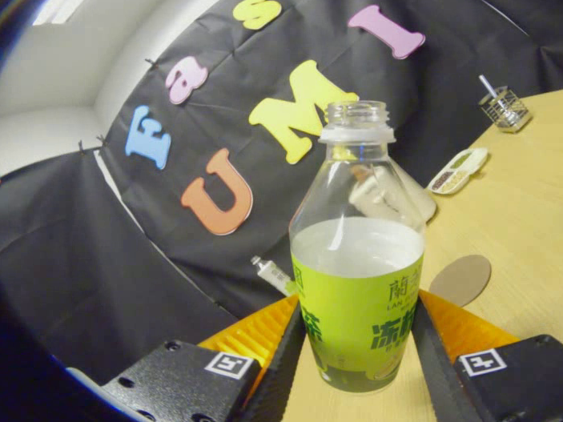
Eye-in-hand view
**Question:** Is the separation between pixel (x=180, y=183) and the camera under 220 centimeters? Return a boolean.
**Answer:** true

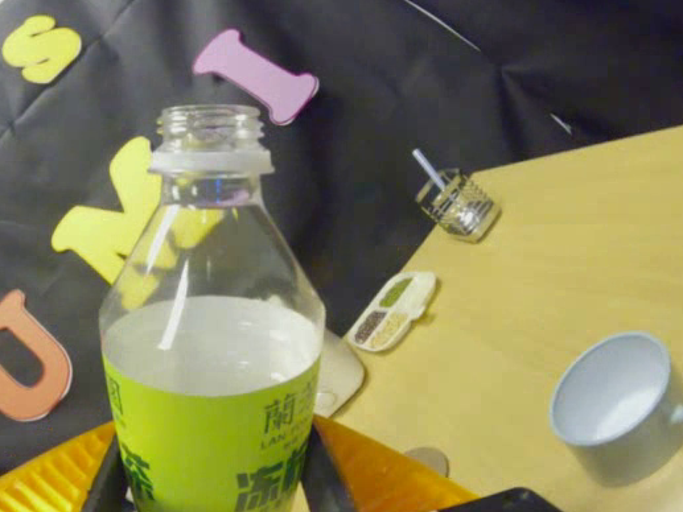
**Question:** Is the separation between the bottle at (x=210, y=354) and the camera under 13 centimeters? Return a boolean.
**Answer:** true

